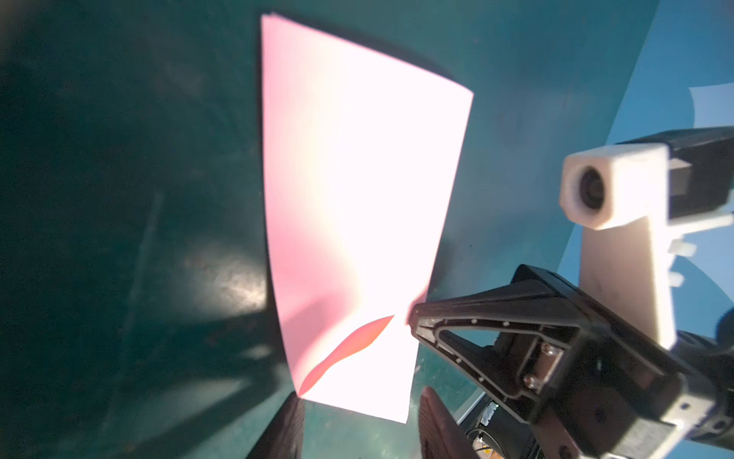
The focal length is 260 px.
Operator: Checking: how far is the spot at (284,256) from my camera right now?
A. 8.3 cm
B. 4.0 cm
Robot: A
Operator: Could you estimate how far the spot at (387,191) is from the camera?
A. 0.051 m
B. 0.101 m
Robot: B
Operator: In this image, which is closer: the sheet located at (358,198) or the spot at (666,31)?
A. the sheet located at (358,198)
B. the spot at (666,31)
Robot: A
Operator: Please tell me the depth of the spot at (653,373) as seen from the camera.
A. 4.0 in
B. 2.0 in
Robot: A
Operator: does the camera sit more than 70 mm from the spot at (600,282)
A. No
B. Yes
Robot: B
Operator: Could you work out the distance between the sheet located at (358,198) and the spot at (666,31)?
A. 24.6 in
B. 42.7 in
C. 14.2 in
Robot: A
